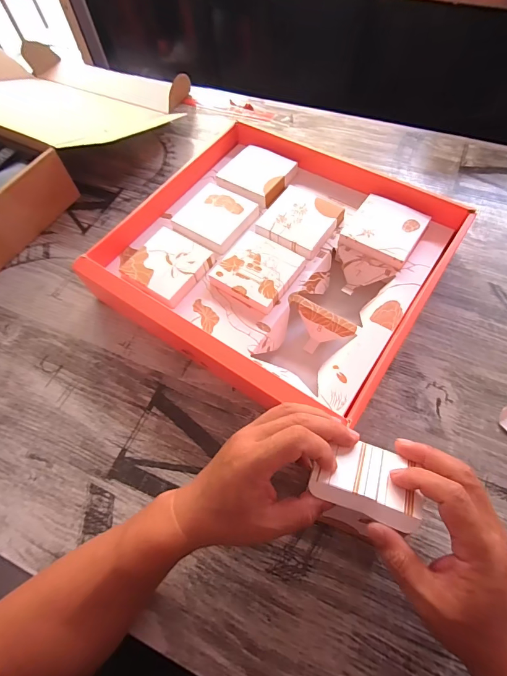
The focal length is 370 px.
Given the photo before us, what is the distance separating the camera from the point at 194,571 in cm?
34.8

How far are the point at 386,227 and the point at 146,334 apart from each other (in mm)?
335

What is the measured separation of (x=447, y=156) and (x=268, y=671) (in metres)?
0.71

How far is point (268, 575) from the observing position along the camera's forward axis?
34.3 cm

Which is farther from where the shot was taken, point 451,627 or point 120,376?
point 120,376

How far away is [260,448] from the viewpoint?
0.27m

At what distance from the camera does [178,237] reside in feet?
1.56

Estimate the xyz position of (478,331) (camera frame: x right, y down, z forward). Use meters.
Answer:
(0.278, -0.009, 0.444)

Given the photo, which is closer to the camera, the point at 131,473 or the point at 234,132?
the point at 131,473

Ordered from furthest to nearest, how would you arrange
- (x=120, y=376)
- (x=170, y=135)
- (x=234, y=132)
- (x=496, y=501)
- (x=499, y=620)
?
(x=170, y=135) > (x=234, y=132) > (x=120, y=376) > (x=496, y=501) > (x=499, y=620)

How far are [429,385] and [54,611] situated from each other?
0.41 meters

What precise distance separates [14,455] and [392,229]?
1.696 ft

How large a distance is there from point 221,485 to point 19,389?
1.044 ft

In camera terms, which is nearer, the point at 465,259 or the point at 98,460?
the point at 98,460

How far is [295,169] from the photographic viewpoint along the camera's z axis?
0.54 m

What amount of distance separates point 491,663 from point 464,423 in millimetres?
210

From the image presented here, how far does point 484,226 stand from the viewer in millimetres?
520

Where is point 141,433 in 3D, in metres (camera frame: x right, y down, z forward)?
(-0.125, 0.107, 0.414)

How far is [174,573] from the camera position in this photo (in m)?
0.35

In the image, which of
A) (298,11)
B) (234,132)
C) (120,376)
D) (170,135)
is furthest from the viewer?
(298,11)

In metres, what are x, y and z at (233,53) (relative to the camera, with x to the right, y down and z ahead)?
(-0.096, -1.408, 1.823)

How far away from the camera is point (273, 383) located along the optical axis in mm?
363

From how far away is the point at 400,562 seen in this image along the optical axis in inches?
10.03
